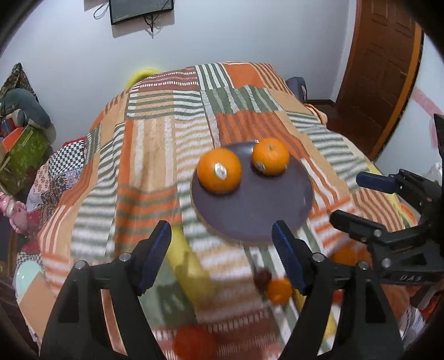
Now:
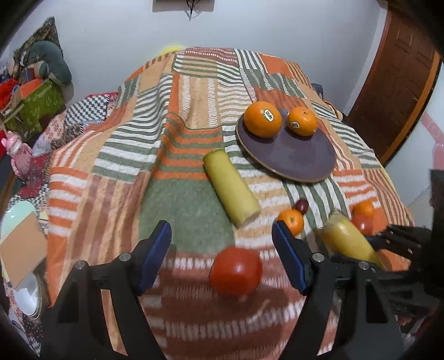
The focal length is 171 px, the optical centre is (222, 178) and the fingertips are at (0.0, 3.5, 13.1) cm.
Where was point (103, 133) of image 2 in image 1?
[73, 207]
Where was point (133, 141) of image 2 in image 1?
[97, 218]
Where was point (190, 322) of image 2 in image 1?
out of view
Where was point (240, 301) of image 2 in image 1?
out of view
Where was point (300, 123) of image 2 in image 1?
[266, 163]
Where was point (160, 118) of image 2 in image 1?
[115, 189]
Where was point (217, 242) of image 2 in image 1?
[179, 317]
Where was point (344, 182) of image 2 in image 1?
[324, 224]
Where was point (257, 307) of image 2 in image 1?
out of view
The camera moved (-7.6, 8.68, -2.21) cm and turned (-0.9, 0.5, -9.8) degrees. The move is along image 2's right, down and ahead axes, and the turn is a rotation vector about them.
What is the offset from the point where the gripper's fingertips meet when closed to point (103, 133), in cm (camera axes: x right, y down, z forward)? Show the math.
In image 1: (73, 207)
Lens distortion: too large to triangulate
Estimated depth ≈ 24.0 cm
Right of the camera ≈ -20.9 cm
Down from the camera ≈ -8.1 cm
Offset = (right, down, depth) - fingertips = (-20.9, -8.1, 24.0) - (0.0, 3.5, 13.1) = (-20.9, -11.6, 10.9) cm
Would closing now pinch that exact spot? no
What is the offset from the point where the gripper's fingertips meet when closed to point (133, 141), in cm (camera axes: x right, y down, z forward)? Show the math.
In image 1: (97, 218)
Lens distortion: too large to triangulate
Estimated depth ≈ 24.2 cm
Right of the camera ≈ -14.2 cm
Down from the camera ≈ -6.0 cm
Offset = (right, down, depth) - fingertips = (-14.2, -6.0, 24.2) - (0.0, 3.5, 13.1) = (-14.2, -9.5, 11.1) cm
Would closing now pinch that exact spot? no
